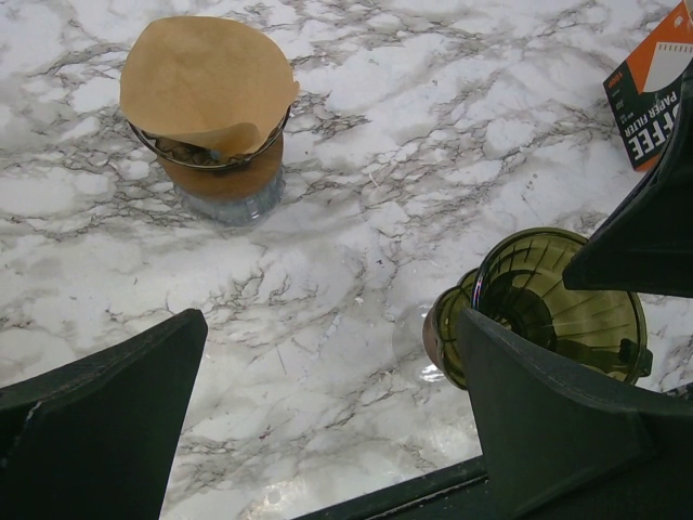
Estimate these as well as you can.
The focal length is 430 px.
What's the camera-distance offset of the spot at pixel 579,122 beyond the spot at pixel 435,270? about 85 mm
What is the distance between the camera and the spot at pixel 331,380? about 409 mm
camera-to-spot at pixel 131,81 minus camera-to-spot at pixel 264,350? about -141 mm
